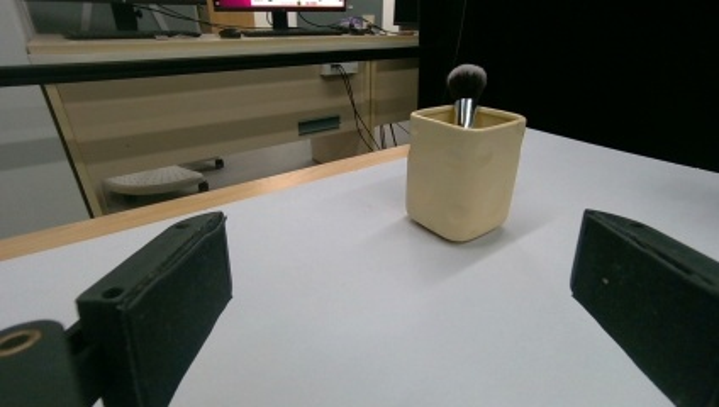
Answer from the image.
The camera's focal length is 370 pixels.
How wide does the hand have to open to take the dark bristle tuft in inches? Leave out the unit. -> 1.4
